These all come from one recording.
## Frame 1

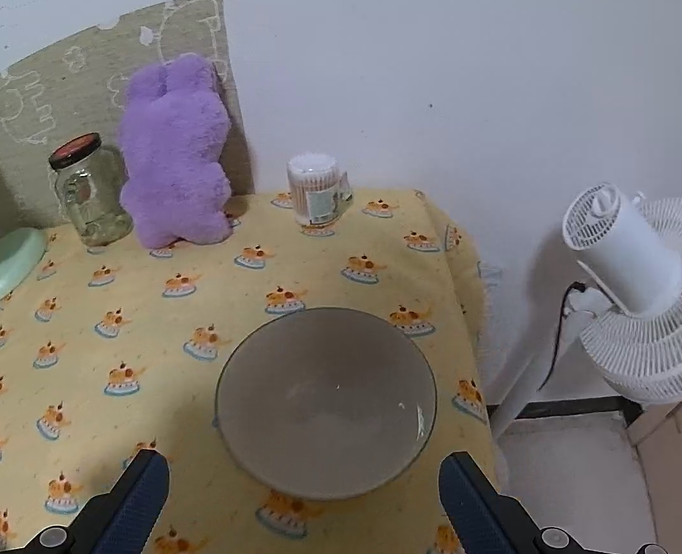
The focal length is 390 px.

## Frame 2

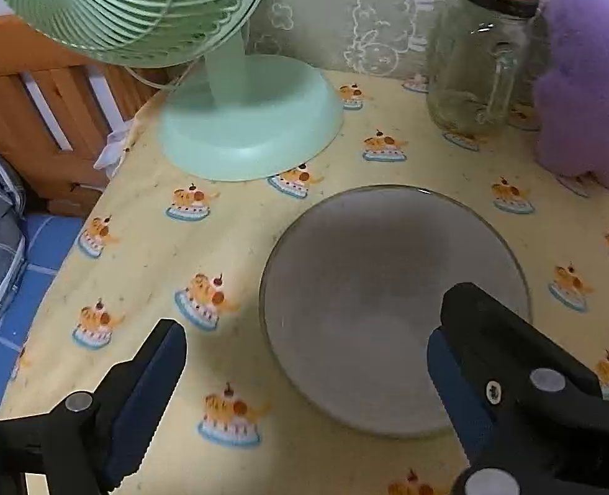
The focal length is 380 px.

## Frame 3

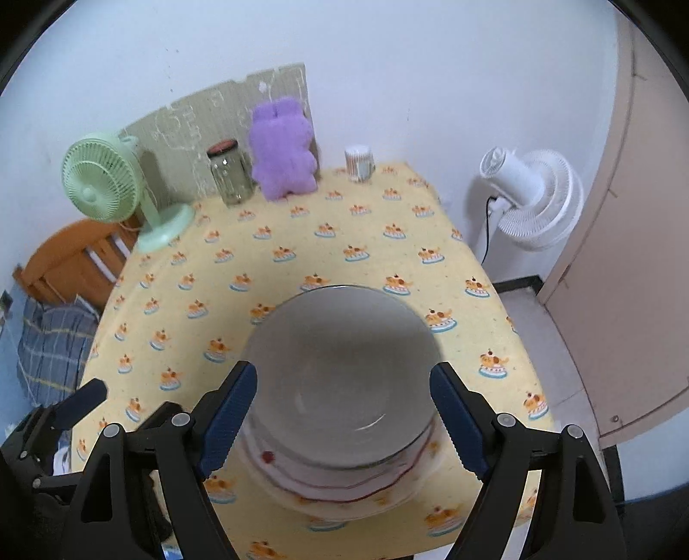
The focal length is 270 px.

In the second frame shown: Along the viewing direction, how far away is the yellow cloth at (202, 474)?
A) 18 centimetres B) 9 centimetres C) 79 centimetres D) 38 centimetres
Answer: A
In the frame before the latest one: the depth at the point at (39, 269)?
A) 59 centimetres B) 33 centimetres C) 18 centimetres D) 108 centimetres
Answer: A
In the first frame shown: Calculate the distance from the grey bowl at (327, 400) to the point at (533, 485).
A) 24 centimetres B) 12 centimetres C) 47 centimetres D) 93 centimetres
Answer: D
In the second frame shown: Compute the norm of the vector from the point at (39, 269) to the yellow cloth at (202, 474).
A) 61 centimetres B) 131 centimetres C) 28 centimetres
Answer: A
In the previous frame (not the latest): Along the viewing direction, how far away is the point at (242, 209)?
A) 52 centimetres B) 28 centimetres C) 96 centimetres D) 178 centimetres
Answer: B
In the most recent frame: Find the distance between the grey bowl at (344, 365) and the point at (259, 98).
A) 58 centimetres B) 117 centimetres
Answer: A
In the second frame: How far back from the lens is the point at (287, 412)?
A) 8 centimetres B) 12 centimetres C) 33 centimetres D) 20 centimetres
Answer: D
